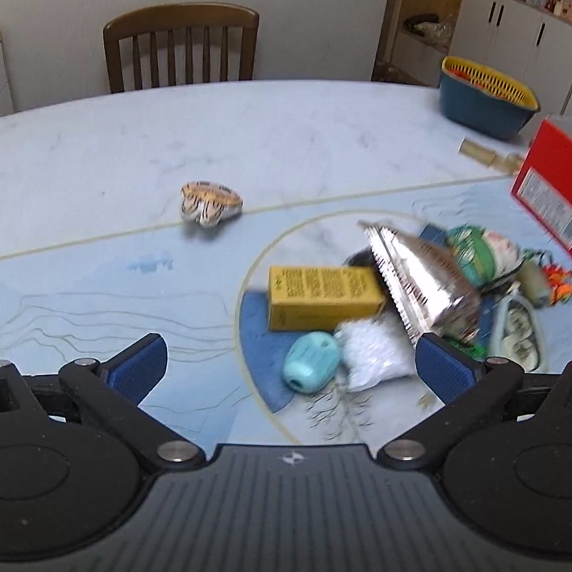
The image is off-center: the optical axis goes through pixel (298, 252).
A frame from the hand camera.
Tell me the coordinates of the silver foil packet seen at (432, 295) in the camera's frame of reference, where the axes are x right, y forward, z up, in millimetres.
87, 228, -32

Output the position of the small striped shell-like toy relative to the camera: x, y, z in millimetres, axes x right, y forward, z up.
-65, 295, 31

